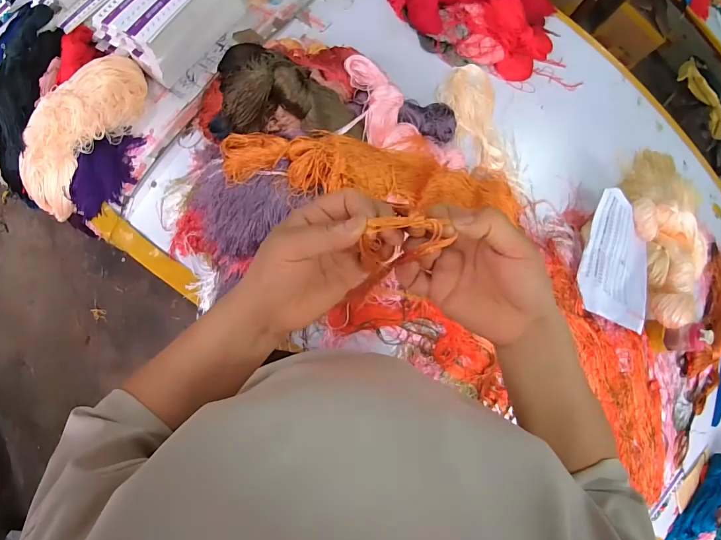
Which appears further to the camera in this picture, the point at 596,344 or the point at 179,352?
the point at 596,344

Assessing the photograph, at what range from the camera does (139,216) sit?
2.244ft

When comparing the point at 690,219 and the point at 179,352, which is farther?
the point at 690,219

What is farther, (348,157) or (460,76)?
(460,76)

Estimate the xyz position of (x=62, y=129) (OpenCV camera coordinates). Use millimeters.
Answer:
(-567, -272, 590)

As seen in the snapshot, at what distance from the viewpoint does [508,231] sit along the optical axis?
10.70 inches

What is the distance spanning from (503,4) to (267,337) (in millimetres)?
921

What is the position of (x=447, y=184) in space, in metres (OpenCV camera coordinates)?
(0.164, -0.160, 0.741)

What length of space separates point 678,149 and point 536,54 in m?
0.601

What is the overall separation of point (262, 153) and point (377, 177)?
182 millimetres

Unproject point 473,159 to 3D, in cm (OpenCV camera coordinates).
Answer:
(23.6, -23.0, 80.6)

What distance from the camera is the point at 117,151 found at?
66.6cm

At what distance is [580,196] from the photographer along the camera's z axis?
860 mm

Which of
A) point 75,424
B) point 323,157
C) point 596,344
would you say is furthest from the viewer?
point 596,344

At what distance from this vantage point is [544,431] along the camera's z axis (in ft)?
0.990

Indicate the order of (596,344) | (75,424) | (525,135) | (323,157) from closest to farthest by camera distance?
1. (75,424)
2. (323,157)
3. (596,344)
4. (525,135)

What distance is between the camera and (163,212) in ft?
2.268

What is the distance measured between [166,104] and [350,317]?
0.562 meters

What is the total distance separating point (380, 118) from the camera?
0.624m

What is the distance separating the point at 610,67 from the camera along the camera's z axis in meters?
0.942

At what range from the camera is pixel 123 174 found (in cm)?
67.8

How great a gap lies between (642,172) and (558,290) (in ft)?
1.674

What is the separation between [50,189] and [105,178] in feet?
0.431
